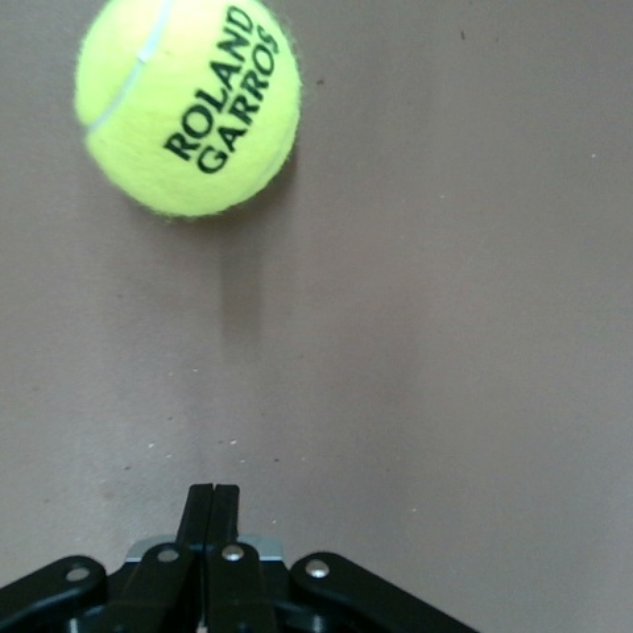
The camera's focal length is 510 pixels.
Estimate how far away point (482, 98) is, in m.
0.201
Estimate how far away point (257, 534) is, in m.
0.244
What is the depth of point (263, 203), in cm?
20.3
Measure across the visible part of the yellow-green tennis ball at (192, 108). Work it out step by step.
Actual span ~ 5.9 cm
Edges: (75, 108), (298, 108)
Span in pixels = 298 - 75 = 223 px
